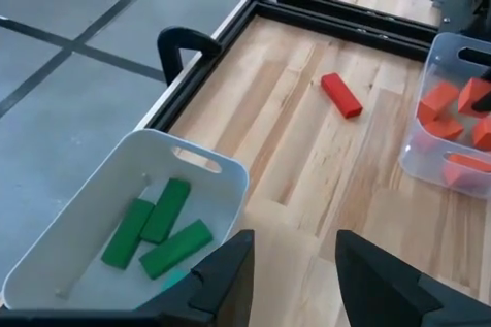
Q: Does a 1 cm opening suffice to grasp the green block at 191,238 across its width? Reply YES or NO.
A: NO
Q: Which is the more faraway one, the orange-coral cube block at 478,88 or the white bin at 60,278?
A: the orange-coral cube block
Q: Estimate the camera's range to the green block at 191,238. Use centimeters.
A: about 34.9 cm
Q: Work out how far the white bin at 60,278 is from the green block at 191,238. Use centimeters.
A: about 12.5 cm
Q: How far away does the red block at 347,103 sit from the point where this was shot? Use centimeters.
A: about 46.2 cm
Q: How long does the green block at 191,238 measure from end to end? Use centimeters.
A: about 7.4 cm
